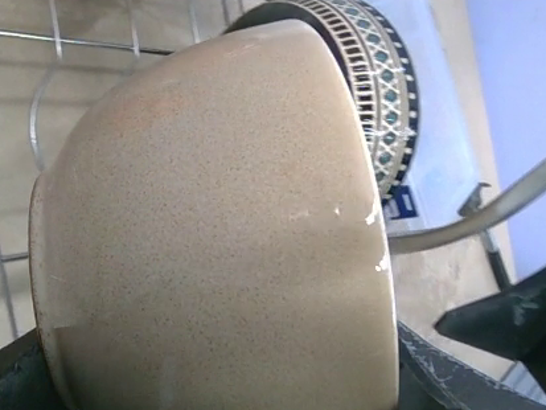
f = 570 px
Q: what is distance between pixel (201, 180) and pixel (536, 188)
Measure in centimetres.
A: Roughly 19.5 centimetres.
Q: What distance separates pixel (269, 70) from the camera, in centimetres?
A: 10.5 centimetres or so.
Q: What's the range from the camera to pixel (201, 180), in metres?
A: I'd estimate 0.098 metres.
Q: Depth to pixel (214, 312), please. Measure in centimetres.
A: Around 9.6 centimetres.
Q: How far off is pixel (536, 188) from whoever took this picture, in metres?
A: It's about 0.248 metres away.
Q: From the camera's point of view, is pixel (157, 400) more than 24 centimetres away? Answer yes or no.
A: No.
